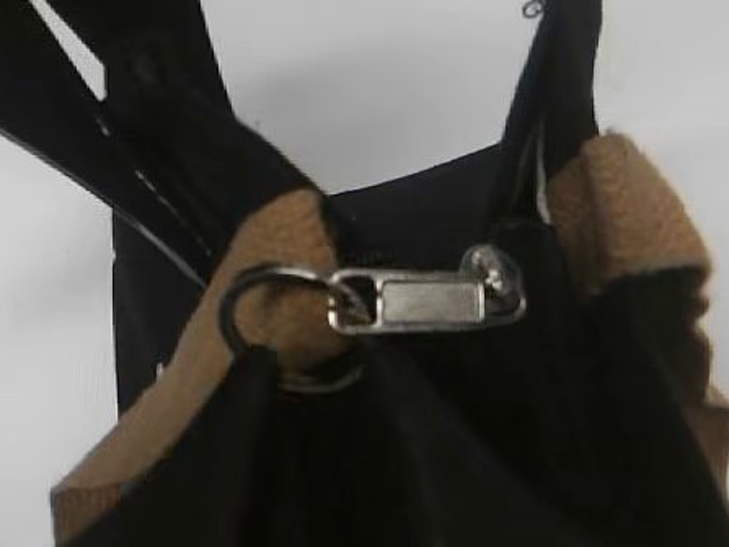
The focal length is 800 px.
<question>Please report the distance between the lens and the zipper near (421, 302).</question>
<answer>about 11.4cm</answer>
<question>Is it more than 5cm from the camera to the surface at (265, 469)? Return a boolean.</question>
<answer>true</answer>
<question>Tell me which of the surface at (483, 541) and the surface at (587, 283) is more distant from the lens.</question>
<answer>the surface at (587, 283)</answer>
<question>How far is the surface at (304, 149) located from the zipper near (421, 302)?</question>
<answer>about 21.6cm</answer>
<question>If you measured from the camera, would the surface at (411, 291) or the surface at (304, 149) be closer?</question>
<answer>the surface at (411, 291)</answer>
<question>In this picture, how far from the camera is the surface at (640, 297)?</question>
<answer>about 12.6cm</answer>
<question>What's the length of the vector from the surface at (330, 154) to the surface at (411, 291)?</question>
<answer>about 21.3cm</answer>
